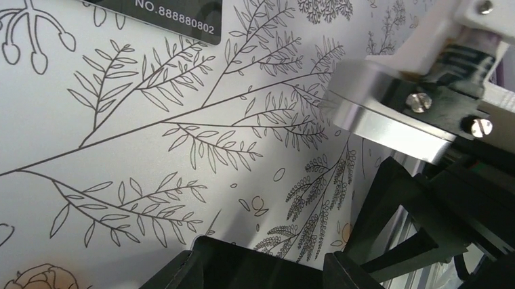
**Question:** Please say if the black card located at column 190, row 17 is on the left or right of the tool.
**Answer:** Left, as far as I can tell.

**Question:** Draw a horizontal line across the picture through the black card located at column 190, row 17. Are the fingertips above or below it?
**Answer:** In the picture, the fingertips are below the black card located at column 190, row 17.

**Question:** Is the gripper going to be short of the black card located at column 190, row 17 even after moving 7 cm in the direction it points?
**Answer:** no

